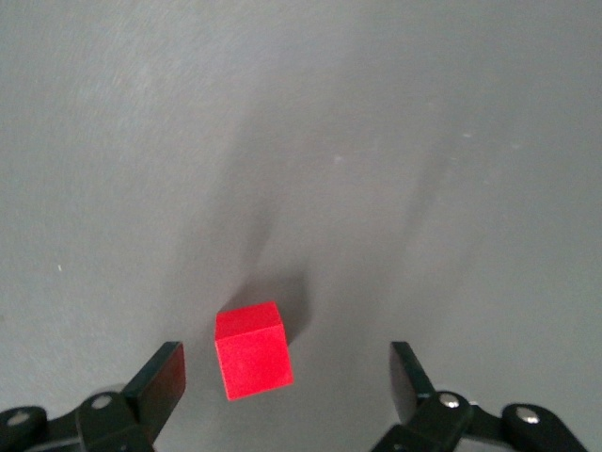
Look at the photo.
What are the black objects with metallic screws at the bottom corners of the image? Robotic gripper fingers
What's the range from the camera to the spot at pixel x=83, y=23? 17.3 centimetres
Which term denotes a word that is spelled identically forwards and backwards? A palindrome
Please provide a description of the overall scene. A small red block rests on a plain grey surface, casting a soft shadow behind it. Two black gripper fingers extend into view from the lower left and lower right corners, with the block positioned between them. The rest of the surface is empty apart from a few tiny specks.
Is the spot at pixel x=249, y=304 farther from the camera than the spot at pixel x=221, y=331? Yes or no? yes
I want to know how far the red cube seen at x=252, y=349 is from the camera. 17.3 centimetres
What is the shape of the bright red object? A cube
